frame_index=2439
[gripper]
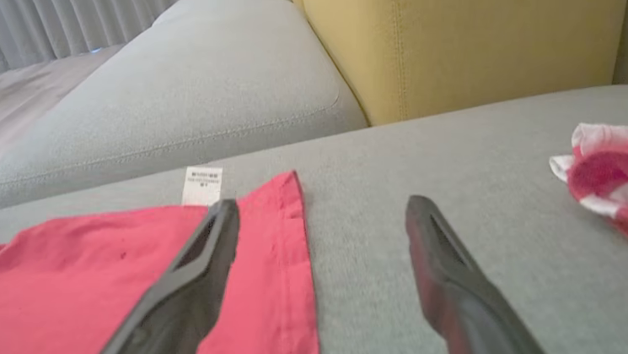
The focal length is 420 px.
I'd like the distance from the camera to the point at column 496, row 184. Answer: 0.269 m.
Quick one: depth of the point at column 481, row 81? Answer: 0.503 m.
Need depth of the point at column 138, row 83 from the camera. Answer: 0.705 m.
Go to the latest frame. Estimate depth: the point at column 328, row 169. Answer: 0.326 m.
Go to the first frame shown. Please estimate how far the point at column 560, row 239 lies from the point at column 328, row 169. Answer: 0.166 m.
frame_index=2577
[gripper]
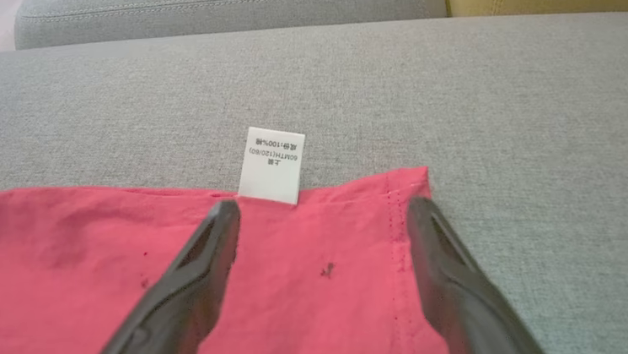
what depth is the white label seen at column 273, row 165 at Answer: 0.197 m.
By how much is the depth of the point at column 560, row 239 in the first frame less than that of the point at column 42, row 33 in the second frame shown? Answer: 0.295 m.
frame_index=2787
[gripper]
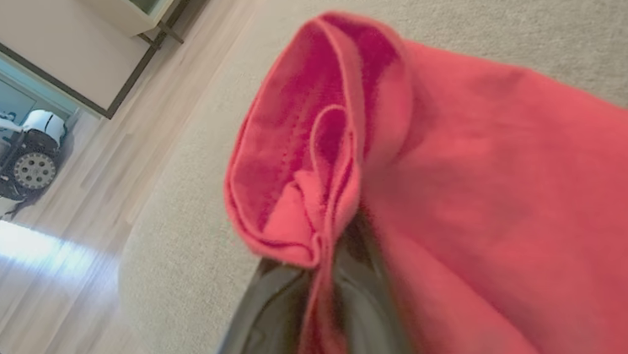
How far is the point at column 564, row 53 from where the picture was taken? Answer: 0.175 m.
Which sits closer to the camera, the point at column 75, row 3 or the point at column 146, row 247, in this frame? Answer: The point at column 146, row 247.
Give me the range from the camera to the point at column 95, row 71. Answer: 2.161 m.
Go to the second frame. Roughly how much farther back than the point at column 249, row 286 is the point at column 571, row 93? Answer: 0.069 m.
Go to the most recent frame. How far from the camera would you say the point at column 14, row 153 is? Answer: 2.154 m.
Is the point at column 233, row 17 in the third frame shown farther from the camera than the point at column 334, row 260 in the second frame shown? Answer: Yes.
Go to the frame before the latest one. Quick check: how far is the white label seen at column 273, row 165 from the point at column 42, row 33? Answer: 0.482 m.
